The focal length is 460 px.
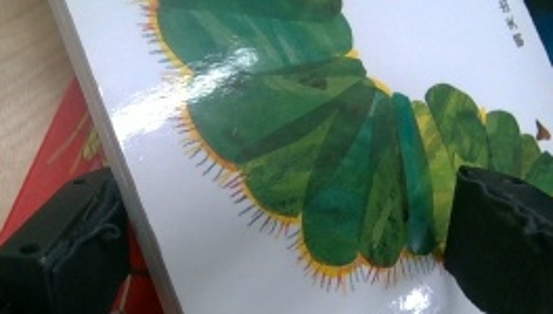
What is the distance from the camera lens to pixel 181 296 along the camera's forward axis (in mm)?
70

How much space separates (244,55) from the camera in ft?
0.27

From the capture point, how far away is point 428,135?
10.1 centimetres

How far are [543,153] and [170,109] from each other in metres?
0.09

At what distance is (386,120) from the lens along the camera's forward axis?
0.308 ft

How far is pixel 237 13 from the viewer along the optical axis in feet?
0.28

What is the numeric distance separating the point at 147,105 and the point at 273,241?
3.1 cm

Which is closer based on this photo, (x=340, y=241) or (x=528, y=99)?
(x=340, y=241)

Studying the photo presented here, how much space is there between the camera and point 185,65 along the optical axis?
7.8 centimetres

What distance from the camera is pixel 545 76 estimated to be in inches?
5.11

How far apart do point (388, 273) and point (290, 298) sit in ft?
0.07

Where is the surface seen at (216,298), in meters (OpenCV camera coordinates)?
(-0.010, 0.023, 0.072)

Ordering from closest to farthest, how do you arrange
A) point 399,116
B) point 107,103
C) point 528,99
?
1. point 107,103
2. point 399,116
3. point 528,99

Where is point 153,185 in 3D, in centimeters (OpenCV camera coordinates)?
(-2.0, 0.5, 7.2)

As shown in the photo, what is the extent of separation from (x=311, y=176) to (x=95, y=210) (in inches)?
1.50

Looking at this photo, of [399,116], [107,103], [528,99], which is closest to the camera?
[107,103]

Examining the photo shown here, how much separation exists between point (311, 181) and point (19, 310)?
0.168 feet

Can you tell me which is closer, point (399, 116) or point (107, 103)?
point (107, 103)

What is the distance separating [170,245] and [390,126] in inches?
1.97

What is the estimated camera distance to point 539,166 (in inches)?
4.45

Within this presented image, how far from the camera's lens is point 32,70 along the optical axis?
0.12 m

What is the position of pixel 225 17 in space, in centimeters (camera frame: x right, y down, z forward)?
(-0.9, -2.5, 8.3)
